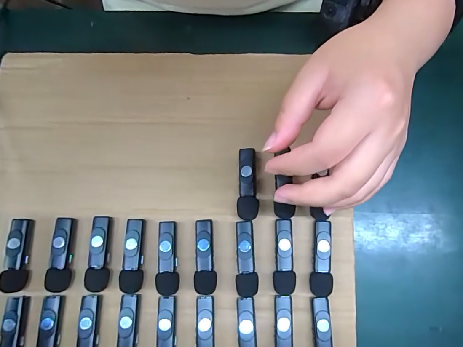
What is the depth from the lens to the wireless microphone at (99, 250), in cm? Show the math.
Edge pixels: (99, 216), (96, 292)
Actual size parallel to the image plane ≈ 6.8 cm
Size in pixels = √((99 - 96)² + (292 - 216)²) = 76 px
Focal length ≈ 320 px
Depth = focal length × actual size / size in pixels = 320 × 6.8 / 76 = 28.6 cm
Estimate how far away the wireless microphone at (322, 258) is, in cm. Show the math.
Edge pixels: (321, 220), (321, 297)
Actual size parallel to the image plane ≈ 6.8 cm
Size in pixels = 297 - 220 = 77 px
Depth = focal length × actual size / size in pixels = 320 × 6.8 / 77 = 28.3 cm
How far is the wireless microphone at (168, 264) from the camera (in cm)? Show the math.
Edge pixels: (167, 221), (167, 297)
Actual size parallel to the image plane ≈ 6.8 cm
Size in pixels = 297 - 221 = 76 px
Depth = focal length × actual size / size in pixels = 320 × 6.8 / 76 = 28.6 cm
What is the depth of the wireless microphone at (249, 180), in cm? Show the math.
Edge pixels: (248, 148), (247, 221)
Actual size parallel to the image plane ≈ 6.7 cm
Size in pixels = √((248 - 247)² + (221 - 148)²) = 73 px
Depth = focal length × actual size / size in pixels = 320 × 6.7 / 73 = 29.4 cm
